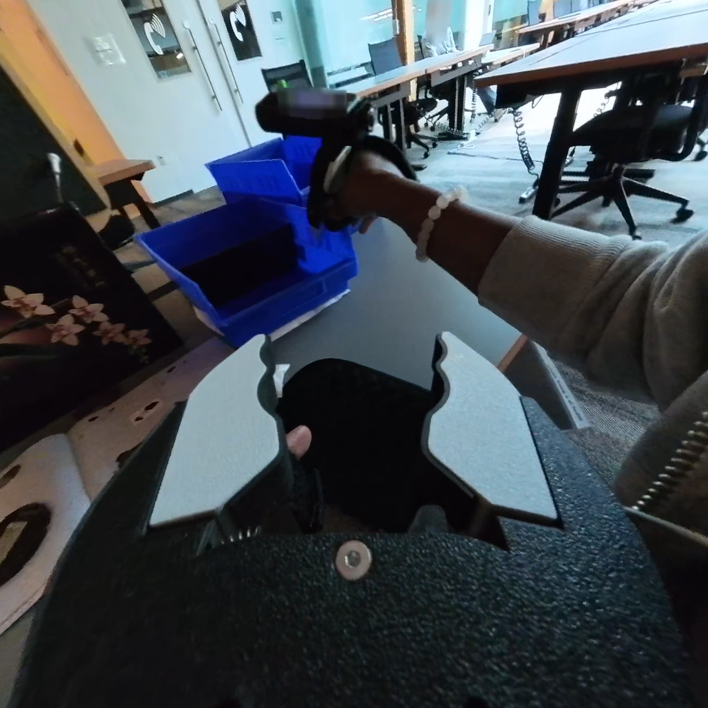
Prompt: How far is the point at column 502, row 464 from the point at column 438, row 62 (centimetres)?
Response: 371.0

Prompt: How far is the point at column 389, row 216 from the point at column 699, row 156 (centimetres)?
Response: 316.1

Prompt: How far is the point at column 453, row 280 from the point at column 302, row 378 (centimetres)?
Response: 25.7

